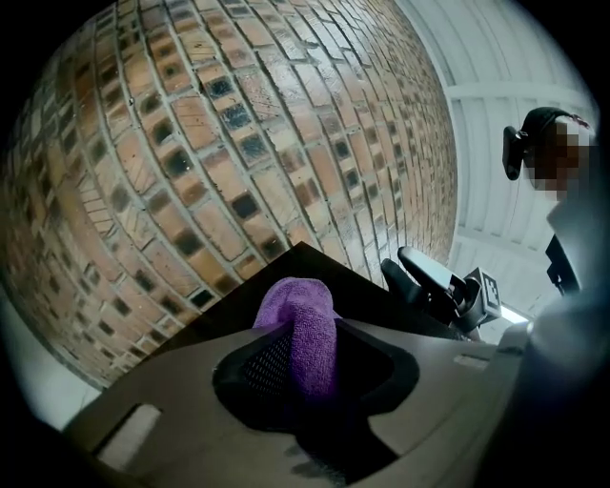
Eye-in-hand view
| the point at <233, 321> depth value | 19.3 cm |
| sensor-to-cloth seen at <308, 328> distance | 9.1 cm |
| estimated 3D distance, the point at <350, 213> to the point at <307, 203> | 12.6 cm |
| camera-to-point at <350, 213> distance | 35.8 cm |
